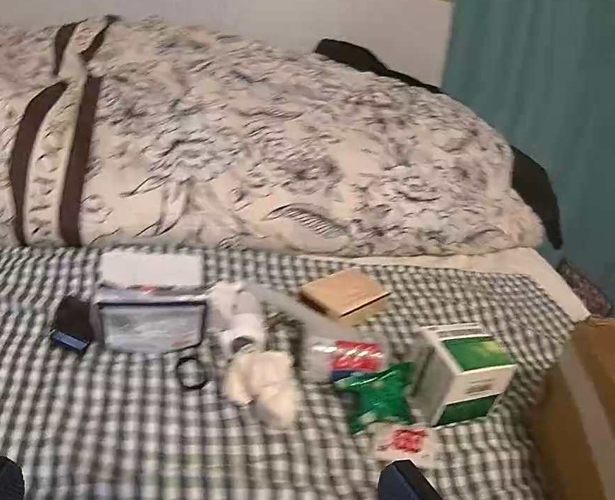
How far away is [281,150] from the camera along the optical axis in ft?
2.178

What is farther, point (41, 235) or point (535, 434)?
point (41, 235)

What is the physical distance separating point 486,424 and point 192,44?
0.860 meters

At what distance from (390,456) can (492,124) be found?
56.97 inches

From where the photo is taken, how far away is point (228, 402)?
0.387 m

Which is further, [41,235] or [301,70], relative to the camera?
[301,70]

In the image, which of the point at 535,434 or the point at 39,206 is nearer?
the point at 535,434

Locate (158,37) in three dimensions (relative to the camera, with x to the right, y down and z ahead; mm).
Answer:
(-288, -479, 832)

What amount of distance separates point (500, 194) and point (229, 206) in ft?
1.919

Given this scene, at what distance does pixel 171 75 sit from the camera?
760mm

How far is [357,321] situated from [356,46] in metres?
0.954

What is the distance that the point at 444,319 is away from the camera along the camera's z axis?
0.586 meters

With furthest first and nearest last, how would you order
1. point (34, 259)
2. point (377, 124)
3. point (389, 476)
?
point (377, 124)
point (34, 259)
point (389, 476)

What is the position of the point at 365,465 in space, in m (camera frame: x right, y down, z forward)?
(0.059, 0.186, 0.352)

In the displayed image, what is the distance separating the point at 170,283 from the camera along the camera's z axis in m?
0.436

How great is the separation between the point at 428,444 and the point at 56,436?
347mm

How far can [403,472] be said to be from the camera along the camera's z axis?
9.5 cm

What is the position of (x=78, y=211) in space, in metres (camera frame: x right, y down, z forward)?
(-0.311, -0.064, 0.545)

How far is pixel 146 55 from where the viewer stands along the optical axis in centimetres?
78.6

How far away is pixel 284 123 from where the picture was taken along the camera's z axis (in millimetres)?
700

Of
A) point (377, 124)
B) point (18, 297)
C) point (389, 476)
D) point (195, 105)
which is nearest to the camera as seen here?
point (389, 476)

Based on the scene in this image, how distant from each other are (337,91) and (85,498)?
0.807m

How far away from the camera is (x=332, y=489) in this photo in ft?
1.068
